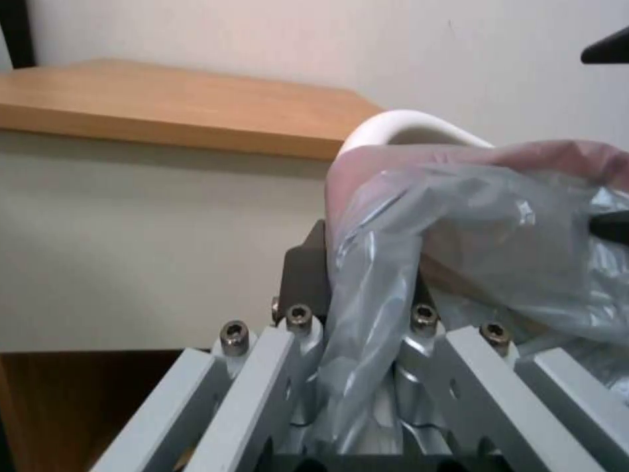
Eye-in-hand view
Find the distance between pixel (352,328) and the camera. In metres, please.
0.092 m
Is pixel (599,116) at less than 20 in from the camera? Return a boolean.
false
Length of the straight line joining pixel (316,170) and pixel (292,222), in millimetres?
39 mm
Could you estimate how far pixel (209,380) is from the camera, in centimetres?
8.2 cm
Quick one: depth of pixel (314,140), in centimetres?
24.0 cm
